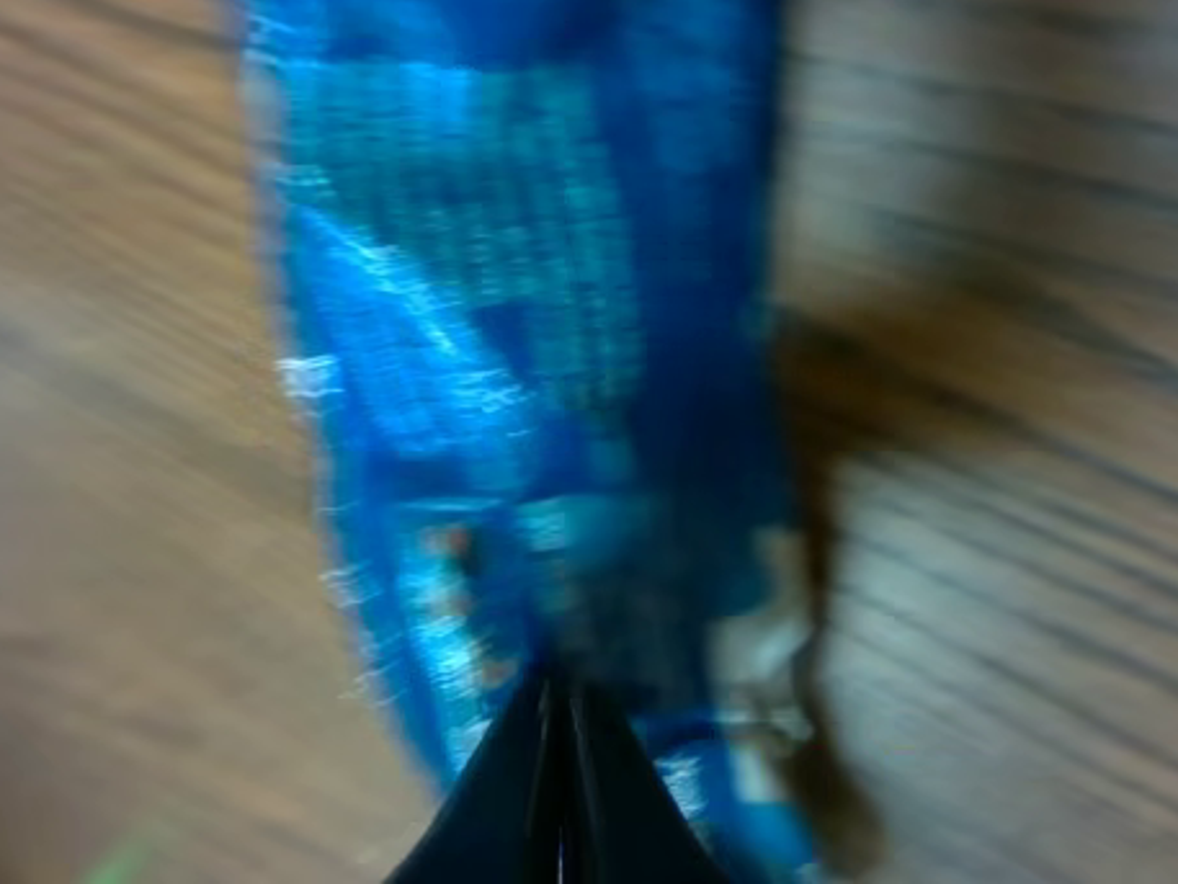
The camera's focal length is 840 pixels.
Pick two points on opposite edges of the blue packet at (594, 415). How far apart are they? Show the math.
True span ≈ 5.2 cm
Endpoints: (321, 428), (769, 408)
Span in pixels = √((769 - 321)² + (428 - 408)²) = 448 px
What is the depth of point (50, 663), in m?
0.22
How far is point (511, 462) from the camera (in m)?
0.09
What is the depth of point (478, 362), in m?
0.09
